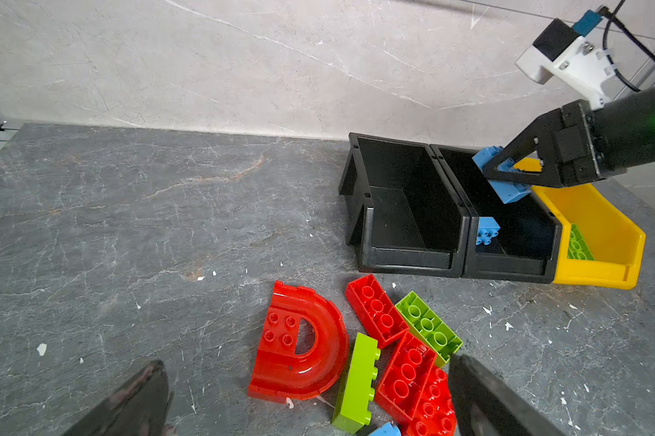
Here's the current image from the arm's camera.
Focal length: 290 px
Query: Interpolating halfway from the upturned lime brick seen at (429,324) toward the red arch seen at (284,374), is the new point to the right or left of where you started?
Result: Left
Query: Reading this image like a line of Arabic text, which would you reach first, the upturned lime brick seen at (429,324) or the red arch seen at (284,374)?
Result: The upturned lime brick
